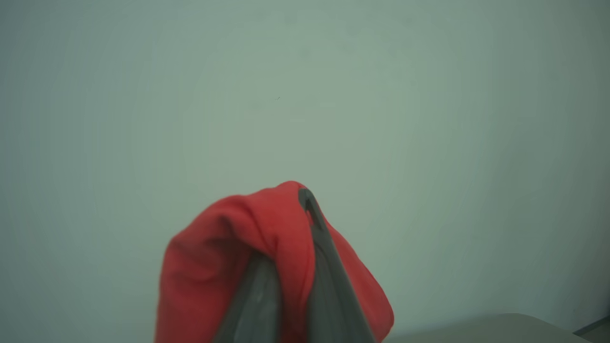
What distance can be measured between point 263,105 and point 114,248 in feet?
1.208

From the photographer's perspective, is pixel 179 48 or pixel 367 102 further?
pixel 367 102

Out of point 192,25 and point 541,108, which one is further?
point 541,108

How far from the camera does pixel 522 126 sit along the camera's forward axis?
2.139 ft

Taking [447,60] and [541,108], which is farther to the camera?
[541,108]

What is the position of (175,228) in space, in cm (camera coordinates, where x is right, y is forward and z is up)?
(-23.9, 42.4, -7.1)

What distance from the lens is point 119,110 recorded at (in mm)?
373

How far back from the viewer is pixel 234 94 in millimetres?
421

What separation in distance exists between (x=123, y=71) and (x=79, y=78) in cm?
6.5

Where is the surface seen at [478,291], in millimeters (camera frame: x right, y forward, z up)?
(505, 664, -298)

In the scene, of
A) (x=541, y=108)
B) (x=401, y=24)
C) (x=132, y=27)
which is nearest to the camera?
(x=132, y=27)

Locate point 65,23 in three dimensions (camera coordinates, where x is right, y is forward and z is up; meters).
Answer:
(-0.366, 0.327, 0.253)

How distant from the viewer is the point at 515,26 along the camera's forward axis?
0.587 metres

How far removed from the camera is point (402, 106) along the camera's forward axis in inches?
20.60

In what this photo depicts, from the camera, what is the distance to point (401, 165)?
54.2cm

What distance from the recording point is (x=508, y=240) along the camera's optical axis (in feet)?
2.228

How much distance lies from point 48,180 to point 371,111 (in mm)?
598

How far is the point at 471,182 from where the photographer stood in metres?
0.612

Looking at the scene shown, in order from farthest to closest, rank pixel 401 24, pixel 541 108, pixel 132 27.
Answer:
pixel 541 108
pixel 401 24
pixel 132 27

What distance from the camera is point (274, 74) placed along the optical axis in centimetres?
43.5

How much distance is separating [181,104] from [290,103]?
0.640ft

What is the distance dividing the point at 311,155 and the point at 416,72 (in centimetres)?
31.1

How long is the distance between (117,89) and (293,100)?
29.5 centimetres
